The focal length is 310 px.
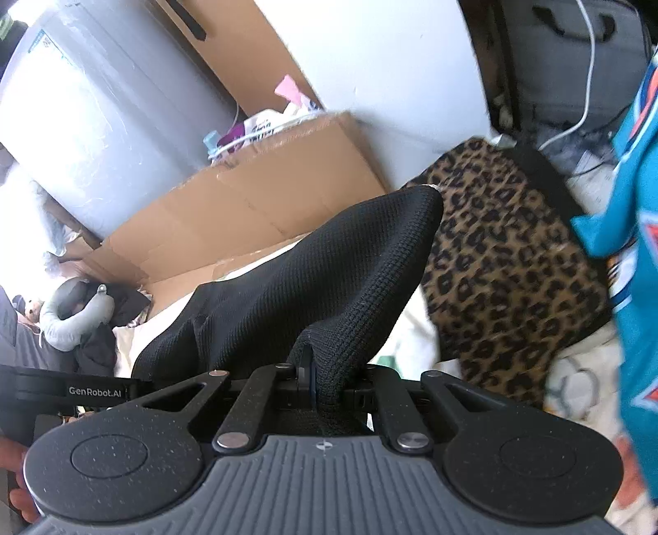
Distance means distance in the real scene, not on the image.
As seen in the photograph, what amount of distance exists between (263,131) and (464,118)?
321mm

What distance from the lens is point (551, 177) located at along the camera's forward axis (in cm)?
34.9

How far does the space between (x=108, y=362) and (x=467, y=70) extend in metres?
0.99

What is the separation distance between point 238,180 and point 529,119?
2.022 ft

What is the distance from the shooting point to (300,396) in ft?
0.30

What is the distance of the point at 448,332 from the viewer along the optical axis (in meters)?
0.31

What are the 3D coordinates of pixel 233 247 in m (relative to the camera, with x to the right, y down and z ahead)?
(-0.212, -0.071, 0.674)

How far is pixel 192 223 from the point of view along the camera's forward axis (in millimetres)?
619

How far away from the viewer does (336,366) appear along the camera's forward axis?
94 mm

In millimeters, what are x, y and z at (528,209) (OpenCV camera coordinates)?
(251, -85, 313)

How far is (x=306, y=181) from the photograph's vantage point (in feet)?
1.59

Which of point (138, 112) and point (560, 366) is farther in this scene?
point (138, 112)

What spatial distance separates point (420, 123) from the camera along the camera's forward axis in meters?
0.41

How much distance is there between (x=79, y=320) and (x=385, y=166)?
0.87 metres

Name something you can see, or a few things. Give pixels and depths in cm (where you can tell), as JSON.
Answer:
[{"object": "black knit", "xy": [329, 279]}, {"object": "teal printed garment", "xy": [633, 230]}, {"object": "leopard-print garment", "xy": [505, 263], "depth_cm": 29.9}, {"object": "grey neck pillow", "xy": [76, 316], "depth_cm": 65.4}]

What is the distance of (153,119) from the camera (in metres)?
0.49

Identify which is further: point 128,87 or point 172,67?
point 172,67

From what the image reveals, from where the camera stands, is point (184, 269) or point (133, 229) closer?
point (133, 229)
